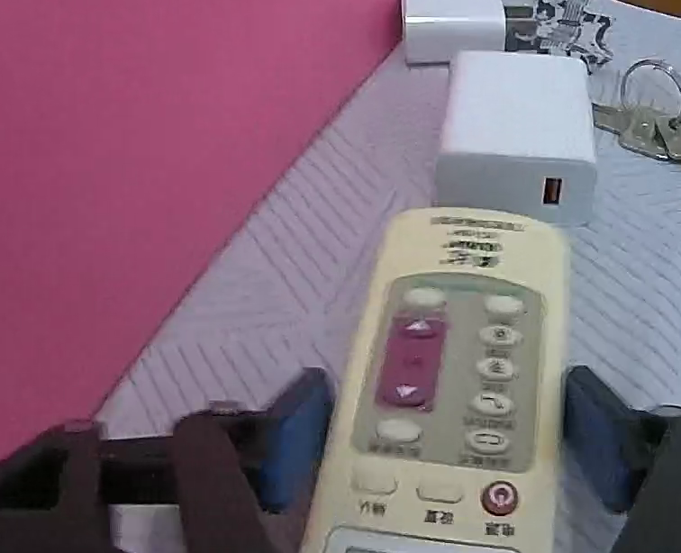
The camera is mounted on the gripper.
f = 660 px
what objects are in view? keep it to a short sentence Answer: A cream remote, two white charger-like blocks, some keys on a ring, a flat pink item and the gripper fingers.
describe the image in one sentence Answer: A gripper's two dark fingers with blue pads are on either side of a cream remote control on a pale patterned surface, with white chargers and keys behind it and a flat pink area to the left.
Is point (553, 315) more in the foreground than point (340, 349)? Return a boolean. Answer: true
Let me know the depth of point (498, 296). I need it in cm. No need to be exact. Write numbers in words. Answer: fourteen centimetres
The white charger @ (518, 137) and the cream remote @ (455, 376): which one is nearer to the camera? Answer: the cream remote
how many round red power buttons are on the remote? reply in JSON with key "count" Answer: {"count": 1}
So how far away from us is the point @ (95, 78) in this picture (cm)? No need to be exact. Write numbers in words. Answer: fourteen centimetres
